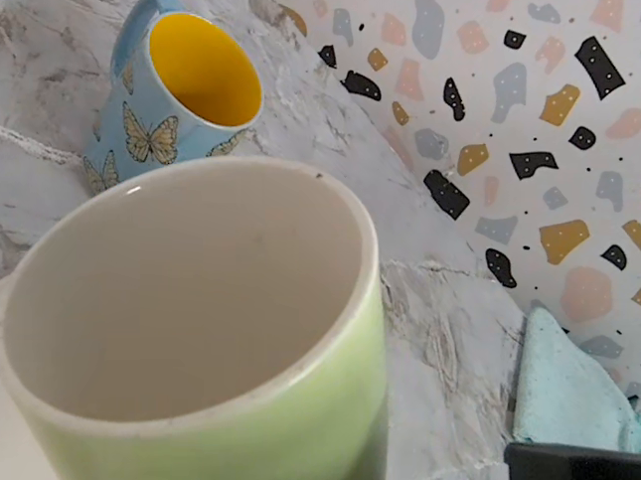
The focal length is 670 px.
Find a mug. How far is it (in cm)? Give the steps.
Position in the image: (172, 134)
Opposite edges: (111, 87), (249, 127)
Span in the image = √((249 - 111)² + (127 - 87)²) = 144 px
Real span ≈ 8.9 cm
Distance from the camera = focal length × real span / span in the image = 670 × 8.9 / 144 = 41.4 cm
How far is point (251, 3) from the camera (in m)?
0.679
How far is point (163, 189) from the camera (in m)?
0.154
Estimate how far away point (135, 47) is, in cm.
41.0
